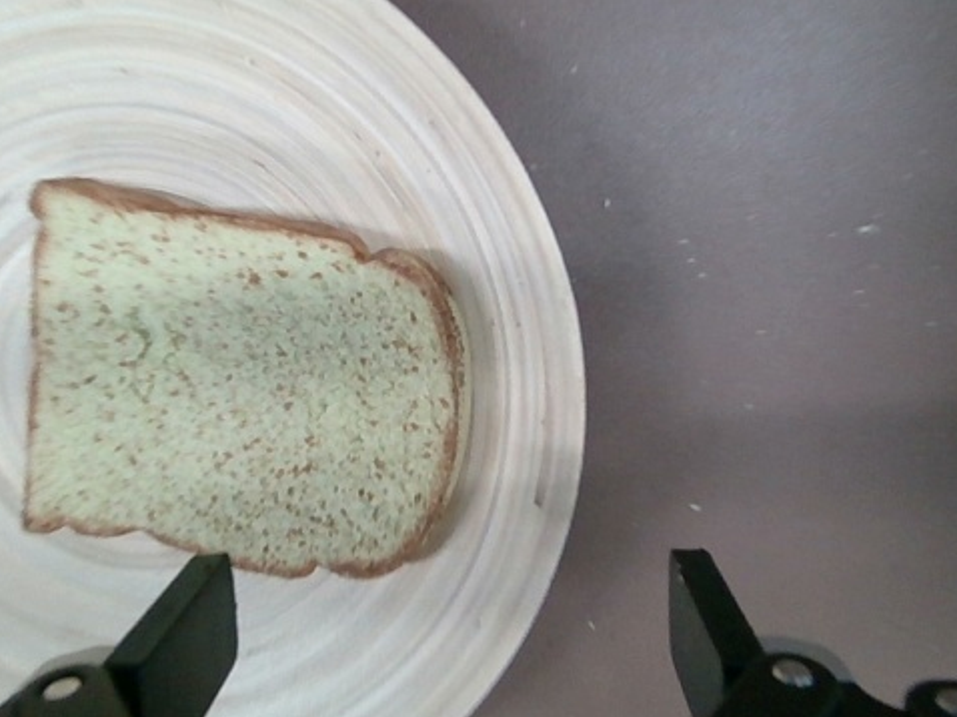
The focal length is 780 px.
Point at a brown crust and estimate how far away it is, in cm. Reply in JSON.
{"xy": [123, 199], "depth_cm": 24.2}
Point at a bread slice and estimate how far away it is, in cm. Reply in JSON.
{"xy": [251, 379], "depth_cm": 24.2}
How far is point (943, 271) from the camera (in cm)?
24.8
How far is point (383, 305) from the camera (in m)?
0.230
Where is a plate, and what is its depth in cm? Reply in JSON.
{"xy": [163, 43], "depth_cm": 23.4}
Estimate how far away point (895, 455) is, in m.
0.255
